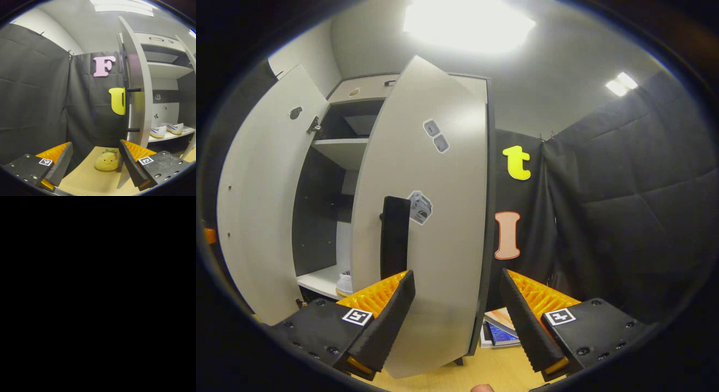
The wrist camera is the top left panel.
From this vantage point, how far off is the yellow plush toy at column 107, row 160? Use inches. approx. 21.5 in
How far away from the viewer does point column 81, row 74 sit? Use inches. approx. 46.8 in
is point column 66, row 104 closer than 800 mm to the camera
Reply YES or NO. NO
